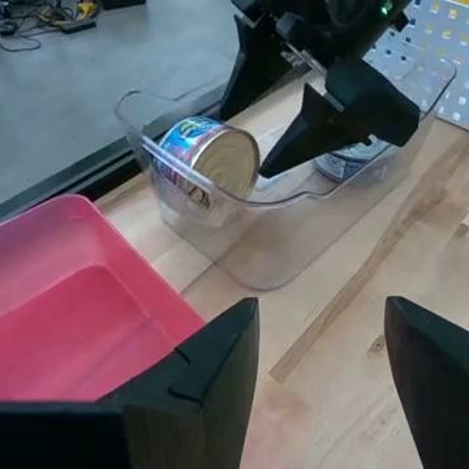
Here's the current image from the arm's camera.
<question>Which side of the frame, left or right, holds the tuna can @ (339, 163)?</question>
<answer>Right</answer>
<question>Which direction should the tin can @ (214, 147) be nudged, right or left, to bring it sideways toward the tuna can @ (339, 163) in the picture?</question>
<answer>Right</answer>
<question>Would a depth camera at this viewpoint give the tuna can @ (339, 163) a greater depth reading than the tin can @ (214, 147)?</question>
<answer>Yes</answer>
